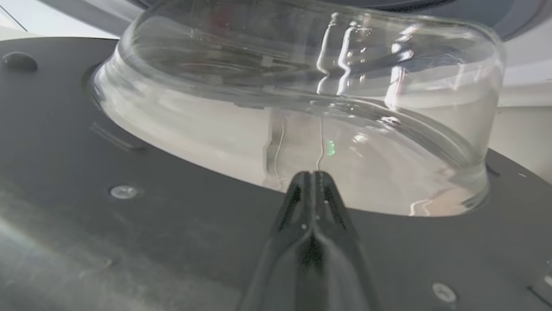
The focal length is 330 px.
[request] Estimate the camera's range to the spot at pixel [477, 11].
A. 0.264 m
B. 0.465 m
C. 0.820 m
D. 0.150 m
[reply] A
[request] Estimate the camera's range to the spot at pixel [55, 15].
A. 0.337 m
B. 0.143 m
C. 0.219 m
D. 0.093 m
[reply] A
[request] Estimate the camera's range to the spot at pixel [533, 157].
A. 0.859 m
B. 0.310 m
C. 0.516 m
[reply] C
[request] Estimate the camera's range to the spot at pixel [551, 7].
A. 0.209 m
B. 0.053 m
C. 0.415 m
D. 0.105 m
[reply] A
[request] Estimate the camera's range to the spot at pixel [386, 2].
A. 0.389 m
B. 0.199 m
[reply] A
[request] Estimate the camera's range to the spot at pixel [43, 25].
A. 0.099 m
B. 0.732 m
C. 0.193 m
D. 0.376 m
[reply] D
